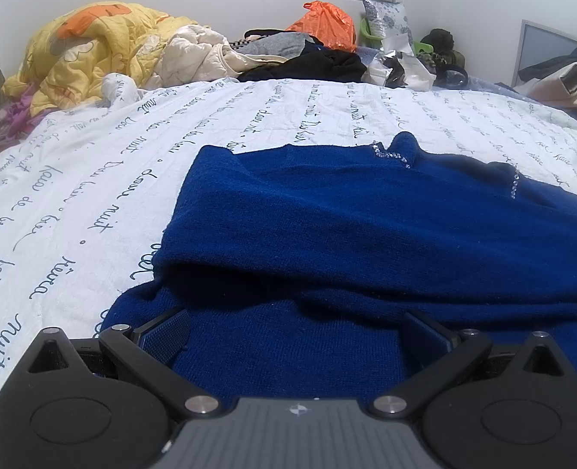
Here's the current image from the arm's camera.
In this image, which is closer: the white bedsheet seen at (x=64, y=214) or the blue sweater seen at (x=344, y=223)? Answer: the blue sweater
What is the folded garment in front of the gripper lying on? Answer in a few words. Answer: A bed with a sheet
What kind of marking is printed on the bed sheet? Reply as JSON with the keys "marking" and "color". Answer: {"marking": "handwriting-like script", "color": "dark"}
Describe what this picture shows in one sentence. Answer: A black two-fingered gripper is in front of a folded dark blue garment on a bed, with a yellow blanket, clothes and bags piled at the far side.
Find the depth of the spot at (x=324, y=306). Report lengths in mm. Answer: 148 mm
